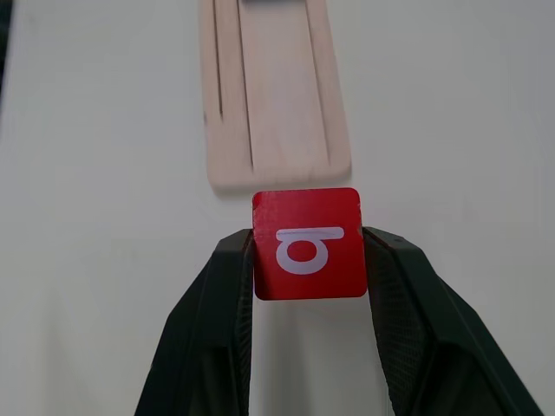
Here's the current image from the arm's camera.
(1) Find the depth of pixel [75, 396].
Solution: 5.5 in
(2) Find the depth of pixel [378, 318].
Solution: 3.5 in
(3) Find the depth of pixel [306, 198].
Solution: 3.8 in
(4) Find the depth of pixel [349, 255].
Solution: 3.6 in
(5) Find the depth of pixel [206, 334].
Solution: 2.4 in
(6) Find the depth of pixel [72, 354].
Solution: 5.7 in
